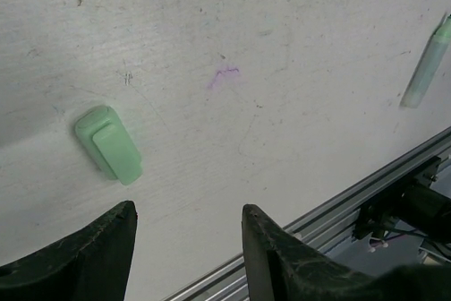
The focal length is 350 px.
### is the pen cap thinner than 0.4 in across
no

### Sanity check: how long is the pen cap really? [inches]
approximately 1.9 in

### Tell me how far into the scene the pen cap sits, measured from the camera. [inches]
approximately 7.3 in

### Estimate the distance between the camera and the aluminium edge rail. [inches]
approximately 18.1 in

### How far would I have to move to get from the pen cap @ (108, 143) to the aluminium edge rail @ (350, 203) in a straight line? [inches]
approximately 14.7 in

